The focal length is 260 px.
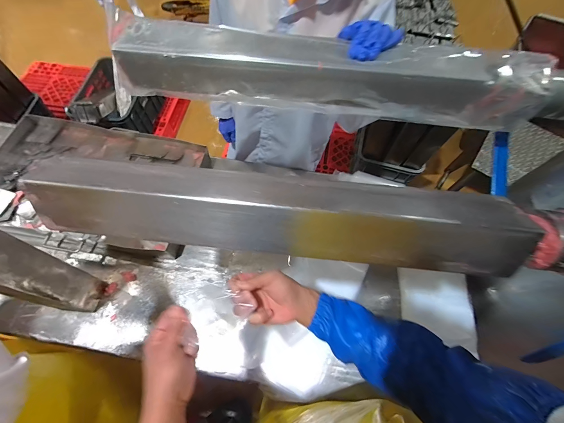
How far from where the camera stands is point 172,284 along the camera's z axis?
0.786m

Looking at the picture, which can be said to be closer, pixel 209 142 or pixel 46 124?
pixel 46 124

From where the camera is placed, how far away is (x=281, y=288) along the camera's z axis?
0.453 m

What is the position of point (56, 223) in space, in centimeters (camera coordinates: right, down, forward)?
(-29.3, 1.5, 33.8)

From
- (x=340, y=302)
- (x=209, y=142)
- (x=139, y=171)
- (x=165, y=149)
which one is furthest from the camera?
(x=209, y=142)

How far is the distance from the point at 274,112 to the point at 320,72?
40.8cm

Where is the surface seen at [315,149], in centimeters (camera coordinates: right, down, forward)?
(12.6, -23.8, 99.5)

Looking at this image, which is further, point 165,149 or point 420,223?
point 165,149

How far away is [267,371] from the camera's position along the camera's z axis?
69.0cm

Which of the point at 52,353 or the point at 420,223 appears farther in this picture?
the point at 52,353

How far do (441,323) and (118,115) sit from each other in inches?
73.34

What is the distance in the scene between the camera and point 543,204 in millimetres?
469

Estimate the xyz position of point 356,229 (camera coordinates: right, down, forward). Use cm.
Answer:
(8.9, 2.2, 31.1)

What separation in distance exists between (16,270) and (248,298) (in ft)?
1.596

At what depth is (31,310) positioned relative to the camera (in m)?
0.745

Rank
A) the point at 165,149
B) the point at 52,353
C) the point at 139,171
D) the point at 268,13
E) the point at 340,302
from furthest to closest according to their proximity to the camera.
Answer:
the point at 165,149
the point at 52,353
the point at 268,13
the point at 340,302
the point at 139,171

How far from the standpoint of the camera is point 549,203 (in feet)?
1.508

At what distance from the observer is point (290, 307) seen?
1.505 feet

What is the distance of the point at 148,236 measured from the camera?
13.27 inches

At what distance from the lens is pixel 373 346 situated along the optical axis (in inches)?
16.15

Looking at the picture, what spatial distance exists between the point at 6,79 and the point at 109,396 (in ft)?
5.167

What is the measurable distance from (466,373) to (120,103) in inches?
74.56

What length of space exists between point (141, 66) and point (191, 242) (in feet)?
1.066
